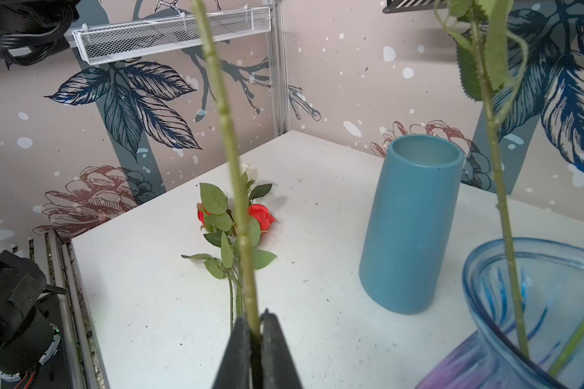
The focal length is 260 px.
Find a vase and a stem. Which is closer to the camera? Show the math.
Vase: at (420, 173), depth ≈ 26.4 cm
Stem: at (512, 274), depth ≈ 16.5 cm
Compare the depths: 16.5 < 26.4
Closer: stem
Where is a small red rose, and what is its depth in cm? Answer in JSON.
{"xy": [256, 210], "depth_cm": 50.1}
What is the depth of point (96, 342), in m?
0.386
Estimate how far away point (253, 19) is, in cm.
73.0
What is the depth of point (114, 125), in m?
0.640
